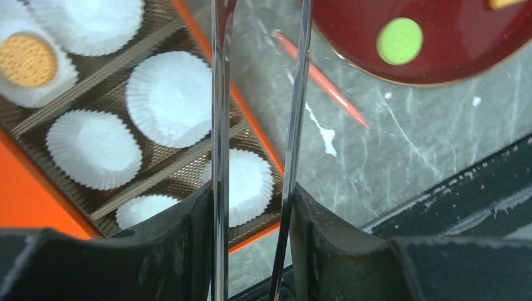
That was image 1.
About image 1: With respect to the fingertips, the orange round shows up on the left side of the frame.
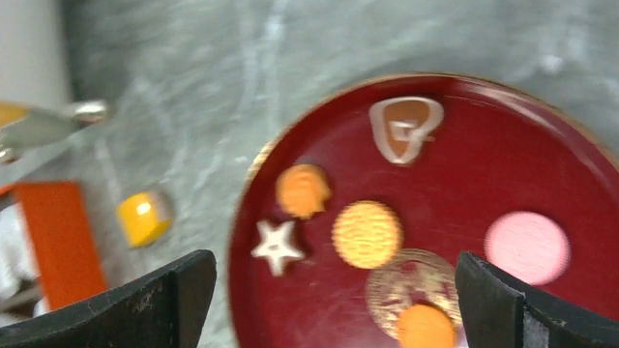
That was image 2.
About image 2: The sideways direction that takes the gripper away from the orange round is left.
